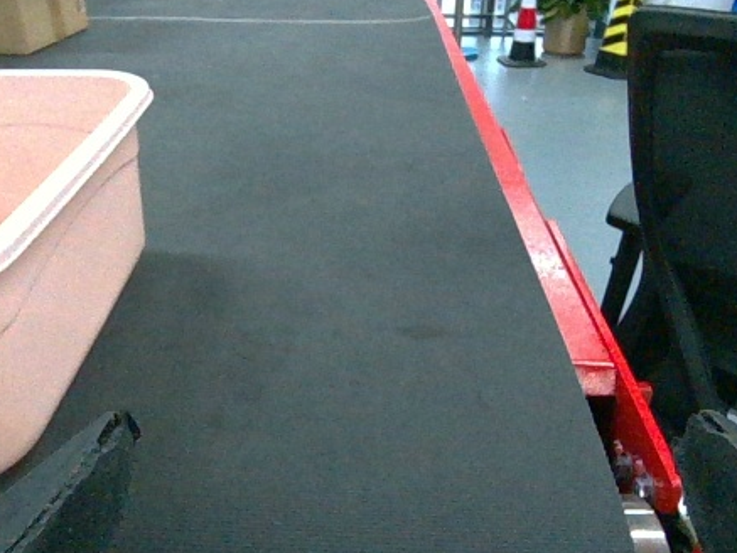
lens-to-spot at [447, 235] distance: 62 cm
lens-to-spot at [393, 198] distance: 70 cm
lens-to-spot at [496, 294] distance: 54 cm
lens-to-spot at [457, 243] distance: 61 cm
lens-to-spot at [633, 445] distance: 43 cm
